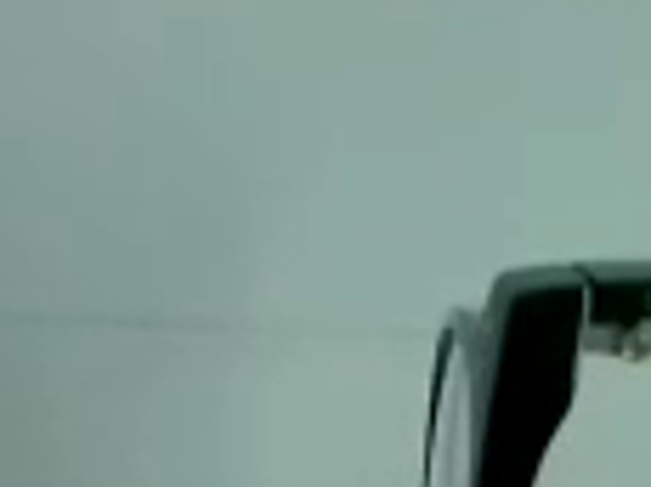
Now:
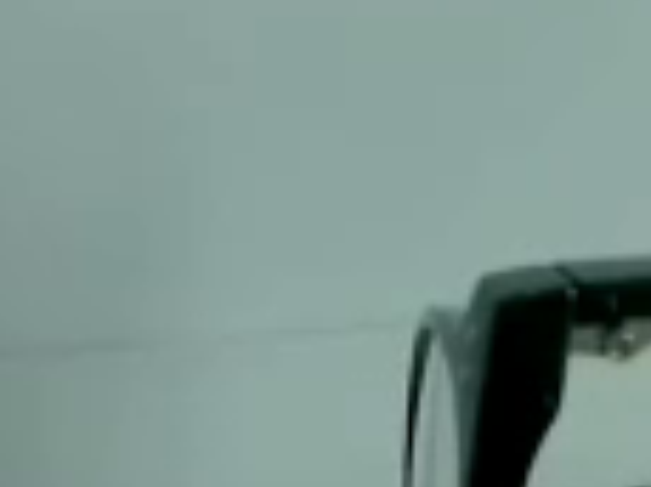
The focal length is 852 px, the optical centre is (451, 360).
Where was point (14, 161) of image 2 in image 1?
[60, 126]
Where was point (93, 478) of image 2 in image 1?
[102, 455]
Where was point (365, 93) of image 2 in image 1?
[422, 97]
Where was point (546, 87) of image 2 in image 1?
[604, 111]
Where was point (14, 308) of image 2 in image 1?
[42, 275]
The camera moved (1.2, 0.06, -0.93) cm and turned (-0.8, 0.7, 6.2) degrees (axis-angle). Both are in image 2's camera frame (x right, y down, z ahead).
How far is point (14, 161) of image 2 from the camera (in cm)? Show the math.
Match in image 1: (60, 126)
Lens distortion: too large to triangulate
Depth by eye ~ 46.2 cm
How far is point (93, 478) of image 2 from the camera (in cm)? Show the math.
Match in image 1: (102, 455)
Lens distortion: too large to triangulate
Depth by eye ~ 61.6 cm
